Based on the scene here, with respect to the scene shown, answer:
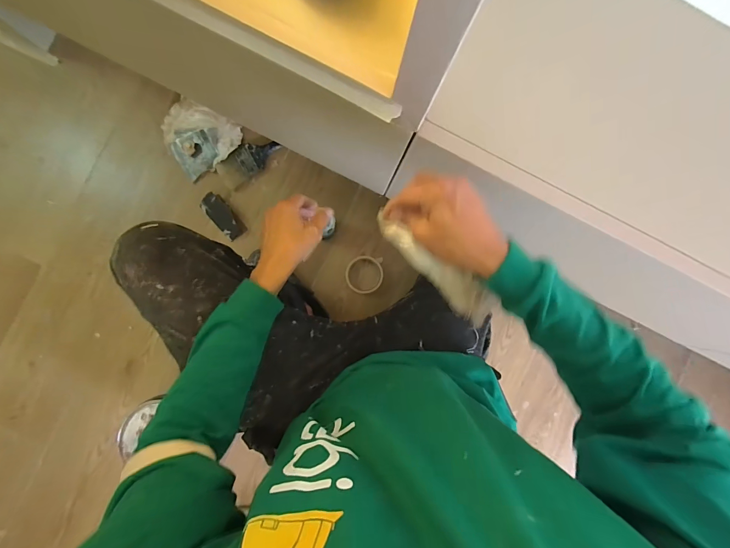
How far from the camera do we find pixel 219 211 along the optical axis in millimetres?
825

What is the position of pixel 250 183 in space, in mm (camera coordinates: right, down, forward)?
(-287, -227, 852)

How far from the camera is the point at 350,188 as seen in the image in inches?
33.65

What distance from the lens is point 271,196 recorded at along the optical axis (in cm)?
86.4

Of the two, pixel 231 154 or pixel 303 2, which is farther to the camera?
pixel 231 154

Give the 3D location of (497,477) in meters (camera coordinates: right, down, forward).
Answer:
(0.102, 0.156, 0.261)

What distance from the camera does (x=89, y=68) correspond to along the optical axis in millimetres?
843

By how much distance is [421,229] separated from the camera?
1.121ft

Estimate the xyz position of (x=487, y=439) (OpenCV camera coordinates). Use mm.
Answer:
(113, 153, 314)

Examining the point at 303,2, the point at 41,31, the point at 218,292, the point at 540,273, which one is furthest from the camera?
the point at 41,31

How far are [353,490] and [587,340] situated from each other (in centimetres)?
23.6

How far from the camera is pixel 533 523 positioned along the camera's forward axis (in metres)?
0.219

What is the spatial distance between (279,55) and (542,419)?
96.7 centimetres

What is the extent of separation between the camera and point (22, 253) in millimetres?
840

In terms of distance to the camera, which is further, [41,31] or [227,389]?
[41,31]

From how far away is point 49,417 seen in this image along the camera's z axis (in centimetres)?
85.1

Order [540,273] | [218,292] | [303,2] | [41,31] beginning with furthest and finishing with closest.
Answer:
[41,31], [218,292], [303,2], [540,273]

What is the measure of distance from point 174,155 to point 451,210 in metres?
0.804

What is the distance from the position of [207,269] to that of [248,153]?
496mm

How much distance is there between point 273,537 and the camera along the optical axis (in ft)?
0.720

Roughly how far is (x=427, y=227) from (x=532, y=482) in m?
0.230

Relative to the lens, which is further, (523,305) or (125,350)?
(125,350)

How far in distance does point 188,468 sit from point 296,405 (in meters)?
0.182
